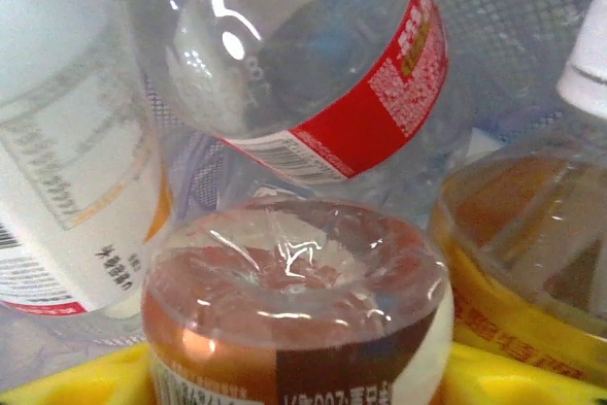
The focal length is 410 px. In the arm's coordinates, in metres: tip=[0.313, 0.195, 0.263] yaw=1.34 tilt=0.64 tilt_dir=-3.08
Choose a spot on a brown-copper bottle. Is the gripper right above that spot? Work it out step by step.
Brown-copper bottle: pixel (289, 298)
Where the gripper would land: (296, 359)
Offset right in the picture ~ 0.005 m
Offset up in the picture ~ 0.017 m
Picture right, in the arm's axes = (cos(yaw), sin(yaw)) = (cos(1.34), sin(1.34)) = (0.229, 0.973)
Picture up, in the arm's axes = (-sin(yaw), cos(yaw)) = (-0.973, 0.229)
Move = offset right * picture right + offset up * picture up = 0.005 * (0.229, 0.973) + 0.017 * (-0.973, 0.229) = (-0.015, 0.009) m
Target = tip + move = (0.313, 0.195) + (-0.015, 0.009) = (0.298, 0.204) m
Length of the move = sqrt((-0.015)**2 + 0.009**2) = 0.017 m
Lined up (within 0.02 m)? 0.017 < 0.02, so yes
